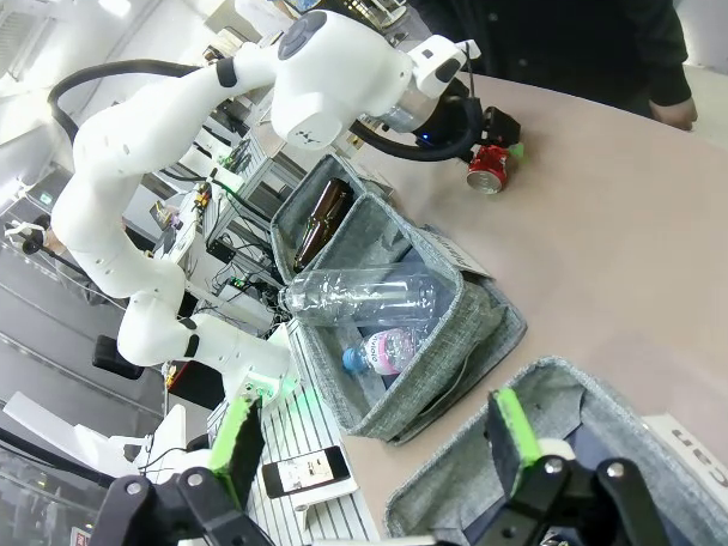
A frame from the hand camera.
[INFO] more remote of the spot at (129,256) and the spot at (709,189): The spot at (129,256)
[INFO] camera-to-spot at (205,398) distance: 2.47 metres
[INFO] the spot at (234,241)/the spot at (632,150) farther from lens: The spot at (234,241)
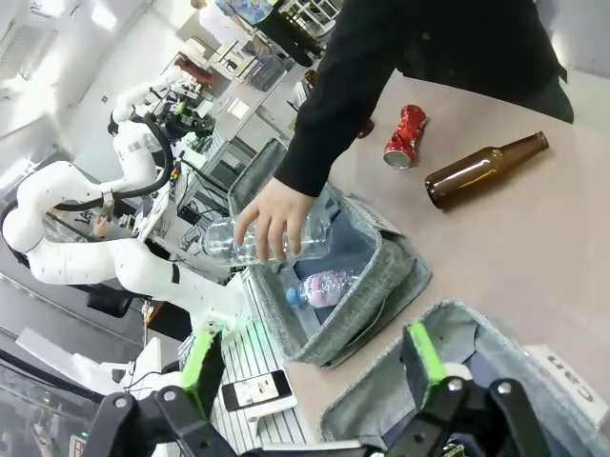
[INFO] more remote of the spot at (438,427) and the spot at (208,192): The spot at (208,192)
[INFO] camera-to-spot at (532,188) distance: 0.39 metres
[INFO] the spot at (508,134)/the spot at (224,130) farther from lens: The spot at (224,130)
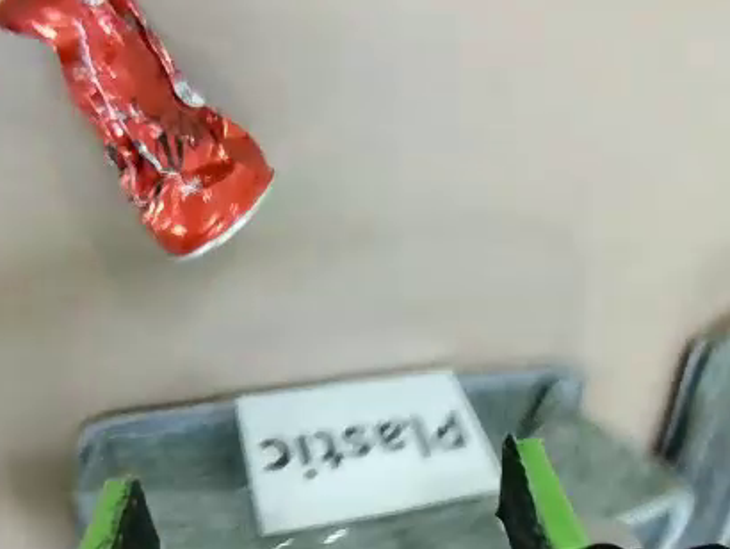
[INFO] more remote of the spot at (136,544) and the spot at (121,248): The spot at (121,248)
[INFO] camera-to-spot at (207,309) distance: 0.28 metres
[INFO] the spot at (289,34)/the spot at (558,380) farther from lens: The spot at (558,380)
